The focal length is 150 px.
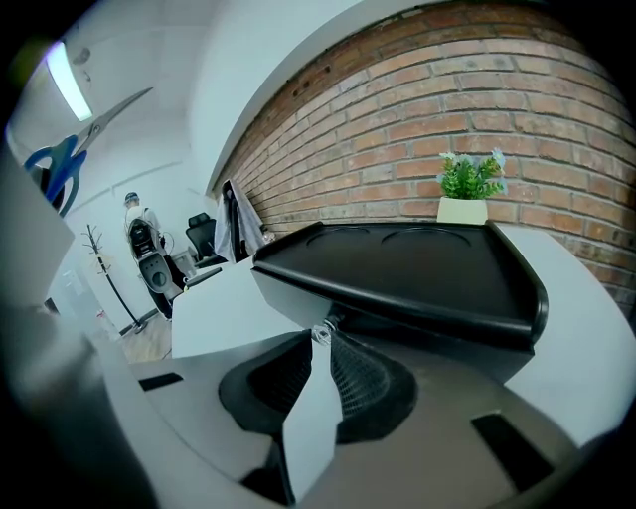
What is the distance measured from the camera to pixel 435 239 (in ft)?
0.424

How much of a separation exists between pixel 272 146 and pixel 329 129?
1.373 feet

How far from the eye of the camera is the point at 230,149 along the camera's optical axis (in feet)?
3.141

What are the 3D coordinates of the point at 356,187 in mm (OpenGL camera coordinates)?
(135, 259, -532)

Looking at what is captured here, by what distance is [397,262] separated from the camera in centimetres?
11.4

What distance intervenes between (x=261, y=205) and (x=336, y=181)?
2.440ft

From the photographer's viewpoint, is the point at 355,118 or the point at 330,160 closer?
the point at 355,118

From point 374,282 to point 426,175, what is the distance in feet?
1.483

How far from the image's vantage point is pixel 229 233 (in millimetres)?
1096

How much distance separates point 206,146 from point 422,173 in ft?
6.274

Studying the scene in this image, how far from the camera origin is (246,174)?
3.484 feet

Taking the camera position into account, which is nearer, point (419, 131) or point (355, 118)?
point (419, 131)

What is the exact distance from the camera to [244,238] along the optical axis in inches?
43.13

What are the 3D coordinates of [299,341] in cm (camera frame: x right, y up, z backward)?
(-1.4, -5.5, -8.8)

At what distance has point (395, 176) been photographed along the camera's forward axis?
0.421 metres

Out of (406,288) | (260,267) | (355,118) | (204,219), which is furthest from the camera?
(204,219)

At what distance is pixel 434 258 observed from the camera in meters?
0.095

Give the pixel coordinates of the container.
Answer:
[417, 273]

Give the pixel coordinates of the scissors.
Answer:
[70, 149]
